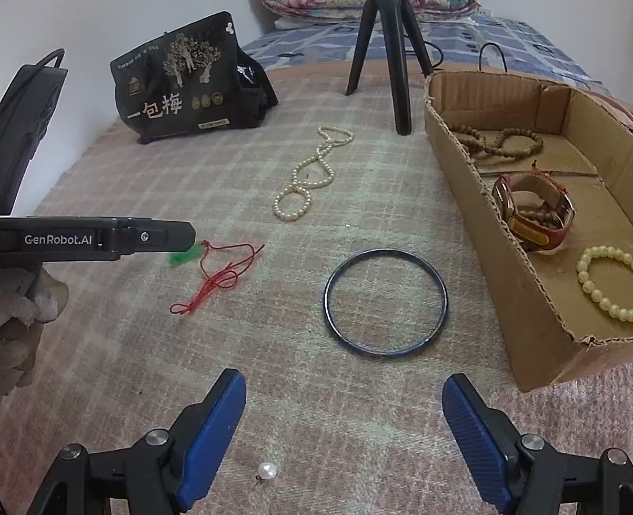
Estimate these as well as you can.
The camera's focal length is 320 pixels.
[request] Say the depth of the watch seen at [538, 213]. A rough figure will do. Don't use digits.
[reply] nineteen centimetres
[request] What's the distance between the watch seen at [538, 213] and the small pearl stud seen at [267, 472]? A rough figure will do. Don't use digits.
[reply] twenty-three centimetres
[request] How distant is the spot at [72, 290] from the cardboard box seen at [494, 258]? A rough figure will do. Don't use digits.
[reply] thirty-four centimetres
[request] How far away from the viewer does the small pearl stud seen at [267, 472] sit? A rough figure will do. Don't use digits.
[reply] thirteen centimetres
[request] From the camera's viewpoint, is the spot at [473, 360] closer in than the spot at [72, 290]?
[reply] yes
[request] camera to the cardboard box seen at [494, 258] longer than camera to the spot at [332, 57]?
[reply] no
